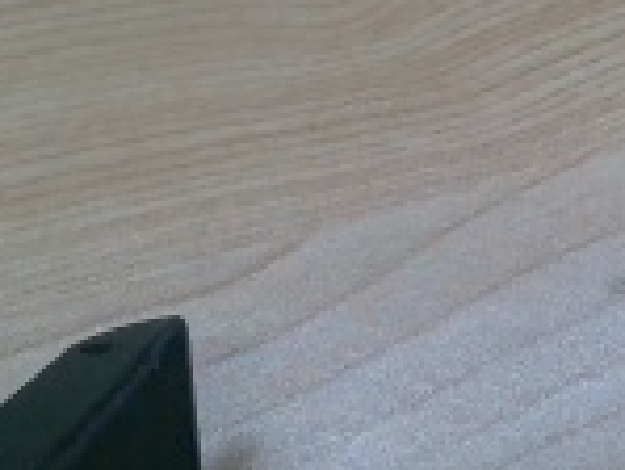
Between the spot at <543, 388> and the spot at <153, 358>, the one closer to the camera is the spot at <153, 358>.
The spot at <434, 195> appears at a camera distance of 12.6 cm.
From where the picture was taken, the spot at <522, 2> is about 14.3 cm away.
